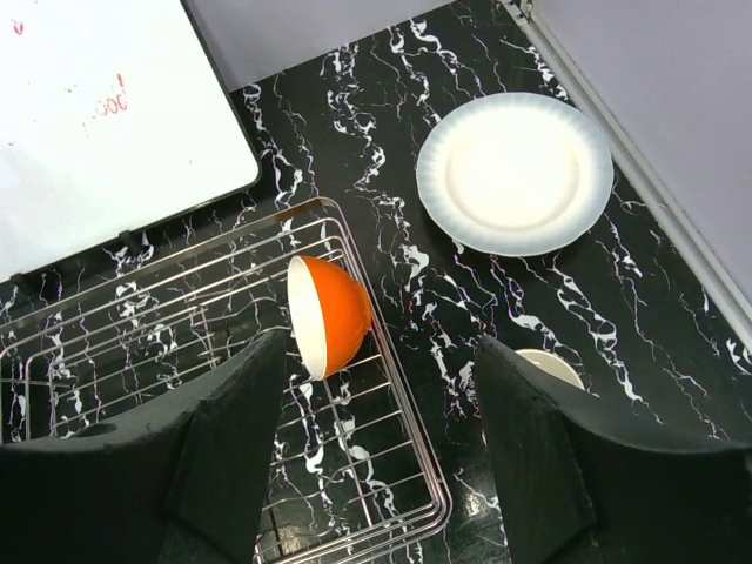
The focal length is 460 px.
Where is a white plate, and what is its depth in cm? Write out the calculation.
Location: (515, 170)
Endpoints: (416, 174), (612, 174)
Apparent span = 612 - 416 = 196 px
Real span: about 20.8 cm
Depth = focal length * real span / apparent span = 460 * 20.8 / 196 = 48.8 cm
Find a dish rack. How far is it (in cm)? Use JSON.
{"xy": [358, 490], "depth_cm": 45.0}
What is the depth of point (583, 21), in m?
0.576
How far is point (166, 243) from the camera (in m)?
0.586
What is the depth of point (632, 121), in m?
0.563
